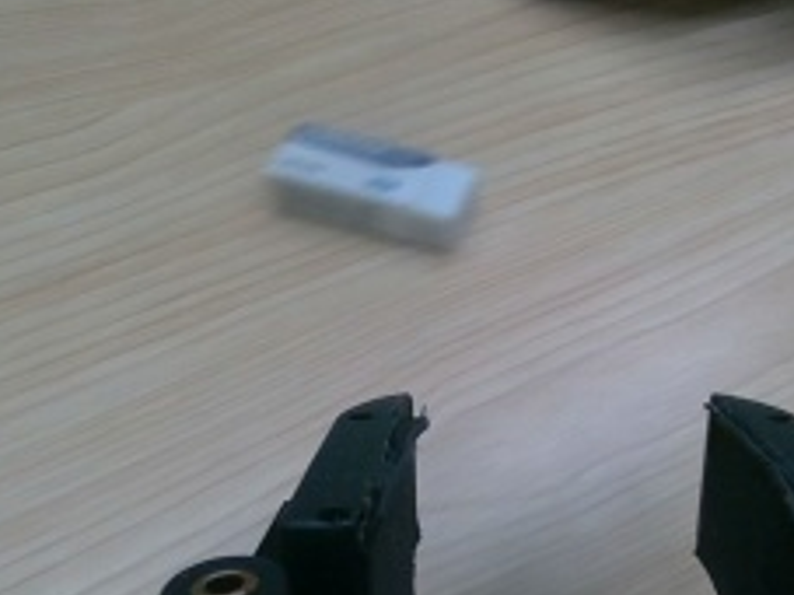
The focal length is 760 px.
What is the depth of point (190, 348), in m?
0.15
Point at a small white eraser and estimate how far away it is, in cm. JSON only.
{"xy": [355, 180], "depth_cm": 16.1}
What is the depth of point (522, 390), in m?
0.15
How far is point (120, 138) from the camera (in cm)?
18.4
